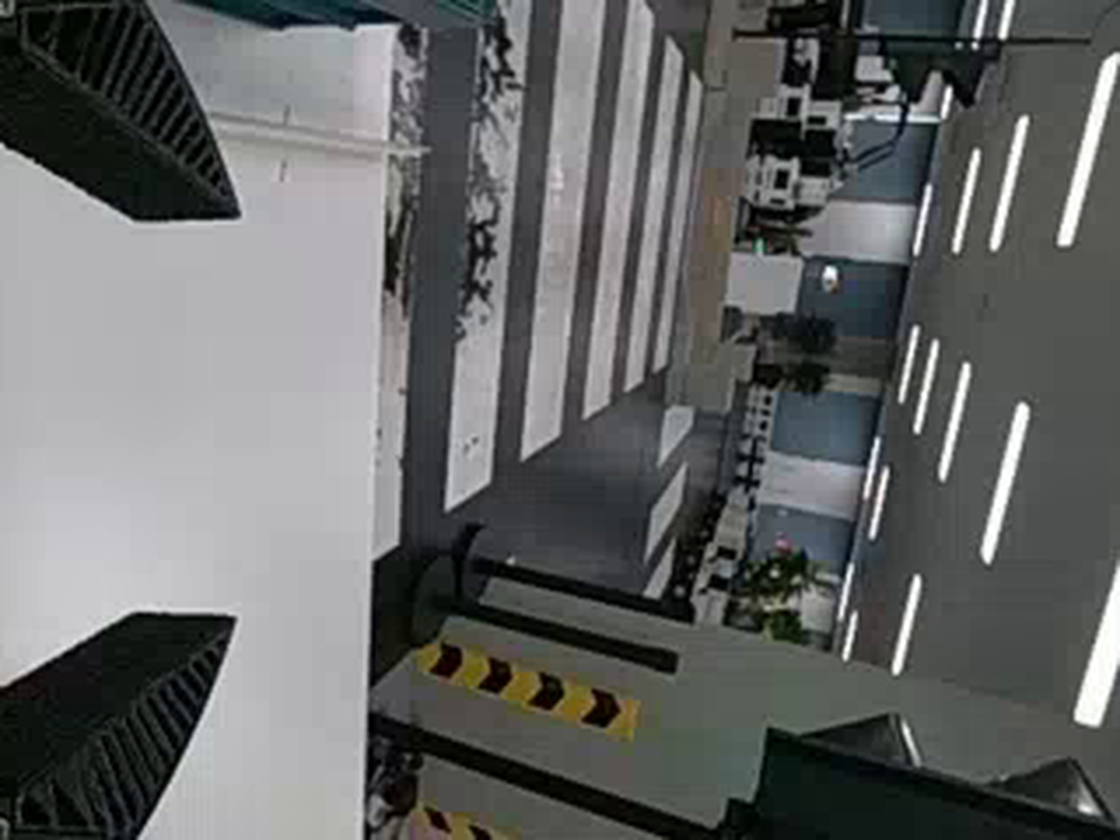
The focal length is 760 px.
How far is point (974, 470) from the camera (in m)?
6.687
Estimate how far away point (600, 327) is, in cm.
427.0
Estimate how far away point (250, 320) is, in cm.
53.0
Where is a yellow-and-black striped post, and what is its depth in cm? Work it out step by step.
Position in the image: (540, 691)
Opposite edges: (418, 654), (636, 721)
Span in pixels = √((636 − 418)² + (721 − 654)²) = 228 px
Actual span ≈ 78.5 cm
Distance from the camera = focal length × actual span / span in pixels = 760 × 78.5 / 228 = 261.7 cm
